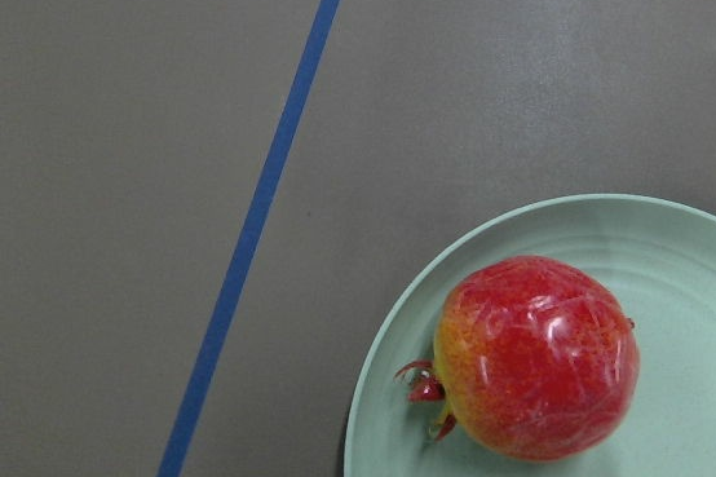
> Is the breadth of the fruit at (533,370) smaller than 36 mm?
No
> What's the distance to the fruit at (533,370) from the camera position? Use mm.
Roughly 207 mm.
